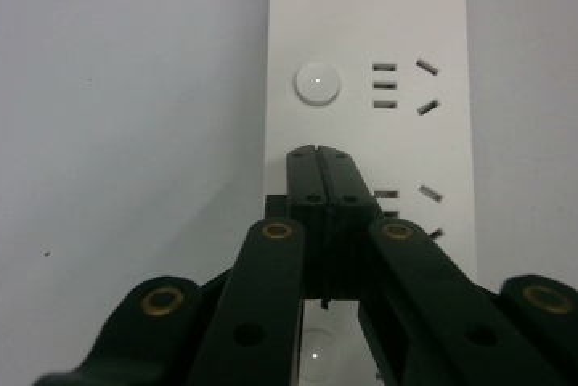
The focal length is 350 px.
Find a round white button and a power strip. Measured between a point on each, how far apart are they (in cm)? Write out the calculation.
Round white button: at (317, 79), depth ≈ 11.4 cm
Power strip: at (370, 94), depth ≈ 11.5 cm
Offset across the image ≈ 1.8 cm
Depth offset = 11.5 - 11.4 = 0.1 cm
Distance = √(offset across the image² + depth offset²) = √(1.8² + 0.1²) = 1.8 cm
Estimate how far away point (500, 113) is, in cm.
14.6
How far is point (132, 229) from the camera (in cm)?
13.8
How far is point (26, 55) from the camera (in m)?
0.15
